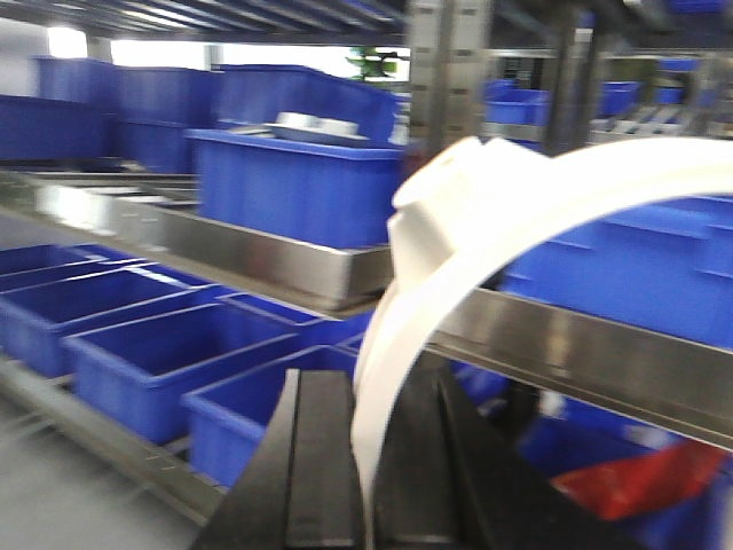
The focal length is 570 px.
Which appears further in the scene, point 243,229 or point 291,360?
point 291,360

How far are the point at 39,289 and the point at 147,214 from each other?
1.26m

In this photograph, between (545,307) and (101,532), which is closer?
(545,307)

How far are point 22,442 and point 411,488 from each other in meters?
2.17

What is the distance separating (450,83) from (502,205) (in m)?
0.78

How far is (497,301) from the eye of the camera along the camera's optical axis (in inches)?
28.48

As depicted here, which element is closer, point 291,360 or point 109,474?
point 291,360

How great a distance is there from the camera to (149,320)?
5.765 ft

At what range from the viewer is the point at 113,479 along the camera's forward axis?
67.14 inches

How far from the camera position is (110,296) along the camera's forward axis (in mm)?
2146

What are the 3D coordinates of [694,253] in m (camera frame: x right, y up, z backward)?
(0.352, 0.003, -0.608)

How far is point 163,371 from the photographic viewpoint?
1803mm

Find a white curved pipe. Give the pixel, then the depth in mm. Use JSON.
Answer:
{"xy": [412, 288], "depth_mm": 98}

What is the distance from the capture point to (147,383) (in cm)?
142.0

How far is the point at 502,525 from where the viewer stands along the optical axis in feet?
0.23

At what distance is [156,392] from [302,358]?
37.8 cm

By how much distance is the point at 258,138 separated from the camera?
2.911ft

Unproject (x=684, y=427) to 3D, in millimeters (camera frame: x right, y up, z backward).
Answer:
(346, -185, -616)
